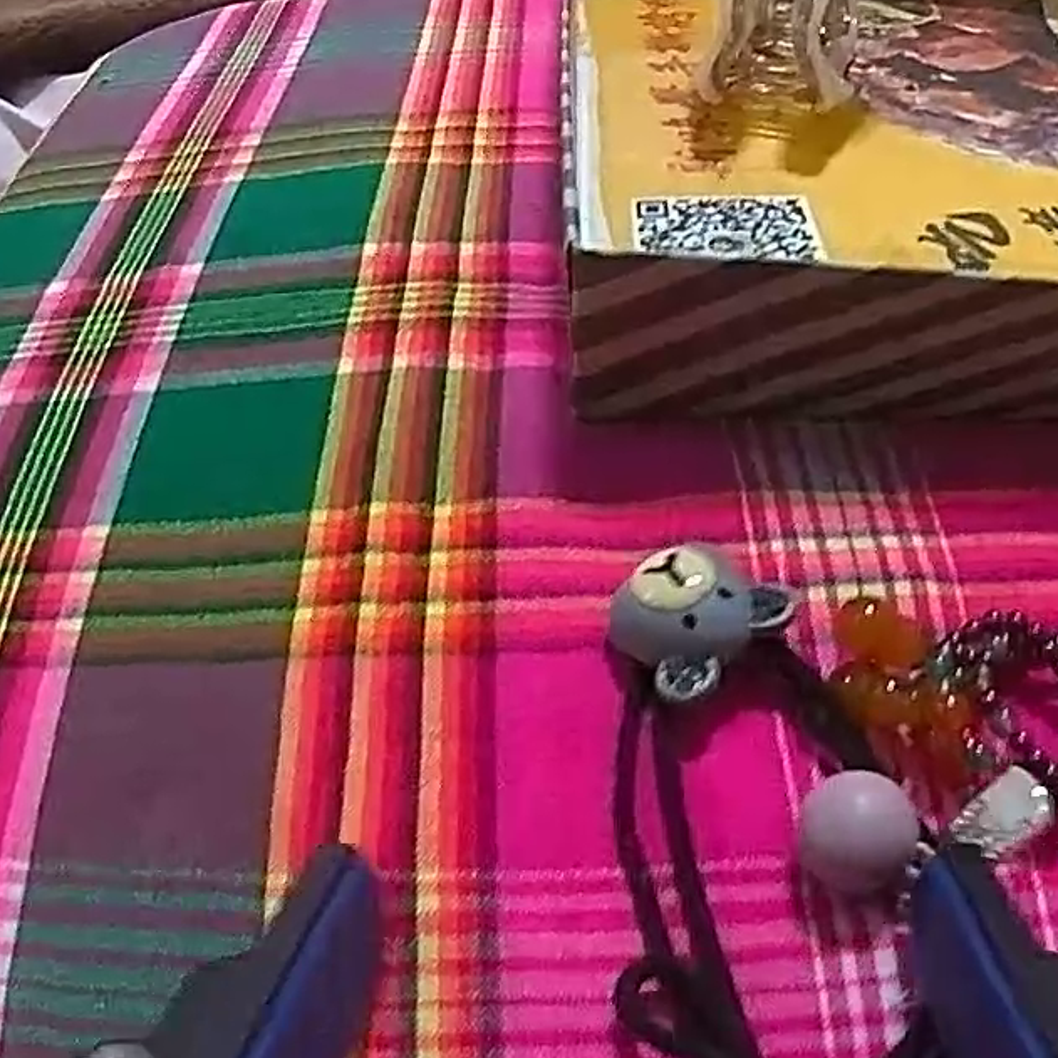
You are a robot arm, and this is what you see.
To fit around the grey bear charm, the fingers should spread 0.7 inches.
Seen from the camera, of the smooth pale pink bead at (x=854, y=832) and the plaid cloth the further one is the plaid cloth.
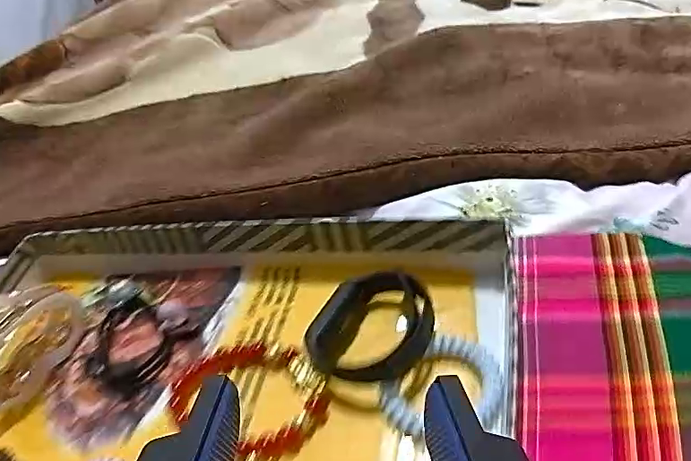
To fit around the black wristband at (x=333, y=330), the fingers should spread 2.3 inches.
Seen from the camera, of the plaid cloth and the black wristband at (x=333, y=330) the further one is the black wristband.
